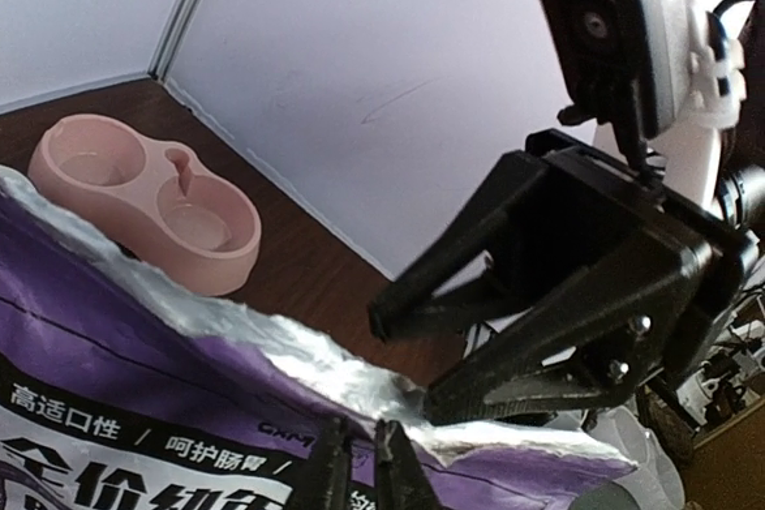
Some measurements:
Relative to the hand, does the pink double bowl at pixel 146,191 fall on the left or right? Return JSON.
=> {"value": "left"}
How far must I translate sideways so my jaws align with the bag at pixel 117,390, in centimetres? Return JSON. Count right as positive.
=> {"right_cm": -7.3}
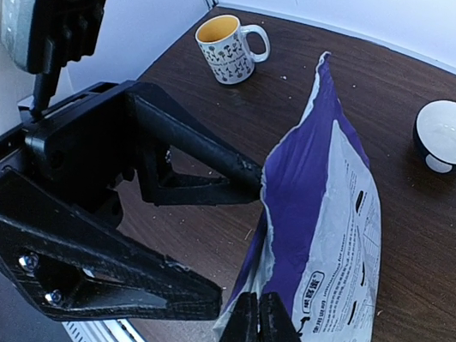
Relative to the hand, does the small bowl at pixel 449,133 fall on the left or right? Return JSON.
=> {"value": "right"}
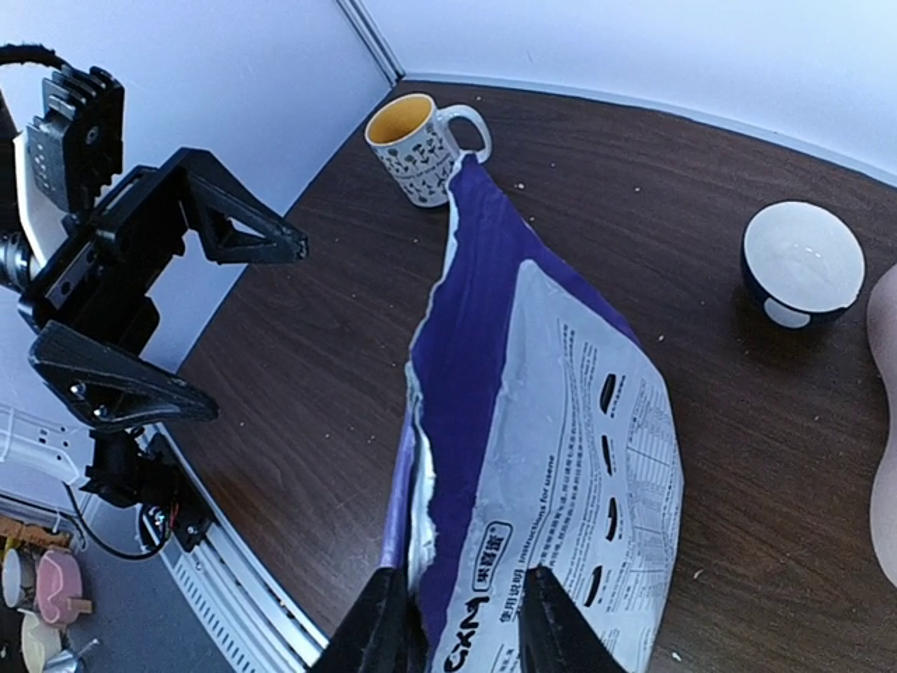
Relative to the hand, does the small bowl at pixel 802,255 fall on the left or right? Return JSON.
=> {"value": "right"}
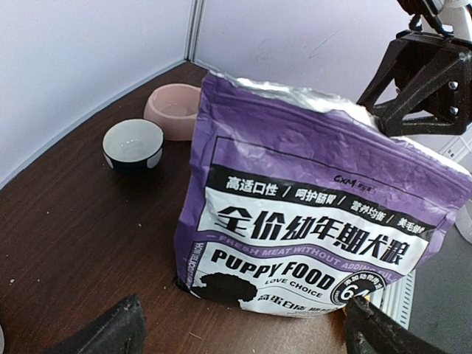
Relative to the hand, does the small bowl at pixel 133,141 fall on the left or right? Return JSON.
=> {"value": "left"}
